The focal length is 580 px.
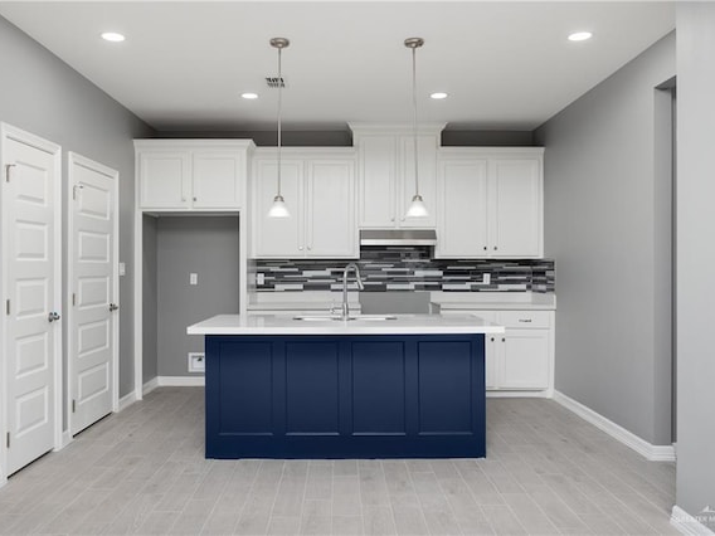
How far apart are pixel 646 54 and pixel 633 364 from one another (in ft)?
6.72

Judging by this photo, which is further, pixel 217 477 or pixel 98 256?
pixel 98 256

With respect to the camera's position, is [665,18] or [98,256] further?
[98,256]

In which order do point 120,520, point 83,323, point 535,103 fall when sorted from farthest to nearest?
point 535,103 > point 83,323 > point 120,520

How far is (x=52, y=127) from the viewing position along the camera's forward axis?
371 cm

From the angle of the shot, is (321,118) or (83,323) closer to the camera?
(83,323)

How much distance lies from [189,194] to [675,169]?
3.89 meters

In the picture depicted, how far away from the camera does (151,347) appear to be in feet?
18.7

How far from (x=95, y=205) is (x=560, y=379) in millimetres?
4219

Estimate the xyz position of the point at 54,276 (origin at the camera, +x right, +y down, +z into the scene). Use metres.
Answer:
(-1.99, 0.05, 3.74)

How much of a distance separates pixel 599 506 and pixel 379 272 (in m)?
3.48

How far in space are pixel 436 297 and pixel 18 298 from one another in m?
3.90

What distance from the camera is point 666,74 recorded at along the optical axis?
3.56 metres

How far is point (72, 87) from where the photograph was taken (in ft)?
13.2

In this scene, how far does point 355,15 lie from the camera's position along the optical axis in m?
3.26

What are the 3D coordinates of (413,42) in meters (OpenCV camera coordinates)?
(0.35, -1.42, 3.62)

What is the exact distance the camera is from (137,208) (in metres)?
5.19

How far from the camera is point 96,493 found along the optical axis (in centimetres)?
307

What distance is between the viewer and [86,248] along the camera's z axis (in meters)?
4.20

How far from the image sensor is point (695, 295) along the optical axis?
2.59 metres

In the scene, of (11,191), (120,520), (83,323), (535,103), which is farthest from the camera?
(535,103)

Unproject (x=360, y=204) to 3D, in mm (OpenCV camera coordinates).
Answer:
(29, -622, 5635)

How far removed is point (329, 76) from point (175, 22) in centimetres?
127
